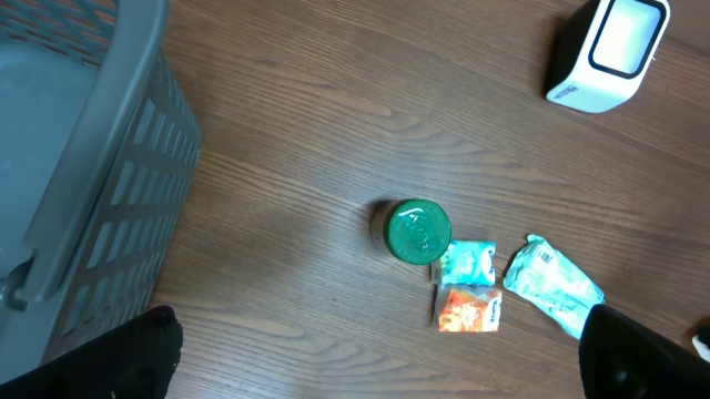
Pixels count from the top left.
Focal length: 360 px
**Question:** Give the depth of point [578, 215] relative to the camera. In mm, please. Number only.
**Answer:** 477

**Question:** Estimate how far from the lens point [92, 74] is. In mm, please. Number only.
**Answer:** 363

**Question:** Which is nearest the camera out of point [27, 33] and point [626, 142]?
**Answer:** point [27, 33]

